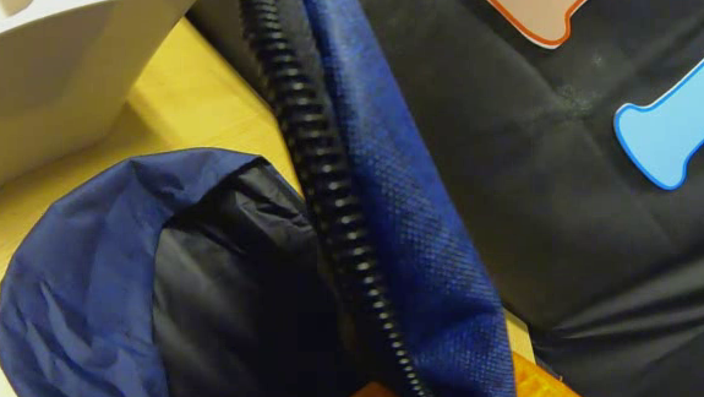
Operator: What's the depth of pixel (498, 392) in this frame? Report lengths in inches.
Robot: 3.2 in
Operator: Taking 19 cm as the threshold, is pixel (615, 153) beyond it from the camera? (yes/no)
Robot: Yes
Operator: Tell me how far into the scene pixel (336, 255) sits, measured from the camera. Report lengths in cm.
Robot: 7.5 cm
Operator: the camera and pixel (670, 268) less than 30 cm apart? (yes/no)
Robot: No
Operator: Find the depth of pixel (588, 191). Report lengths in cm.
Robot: 45.0 cm
